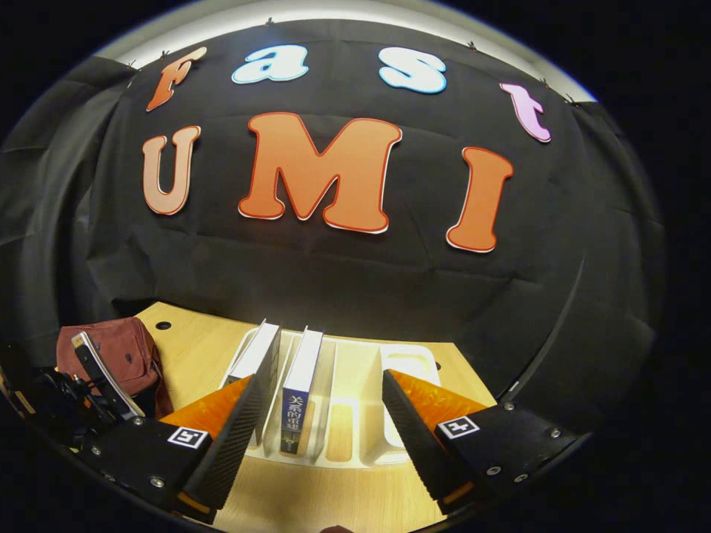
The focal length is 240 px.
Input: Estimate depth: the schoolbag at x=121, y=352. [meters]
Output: 0.273 m
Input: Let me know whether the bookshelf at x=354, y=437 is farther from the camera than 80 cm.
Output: no
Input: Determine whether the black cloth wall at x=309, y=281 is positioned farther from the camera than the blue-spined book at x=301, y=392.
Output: yes
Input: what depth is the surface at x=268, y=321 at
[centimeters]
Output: 66.3 cm
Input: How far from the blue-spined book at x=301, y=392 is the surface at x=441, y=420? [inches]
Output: 5.9 in
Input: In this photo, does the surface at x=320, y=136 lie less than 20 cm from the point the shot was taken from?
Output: no
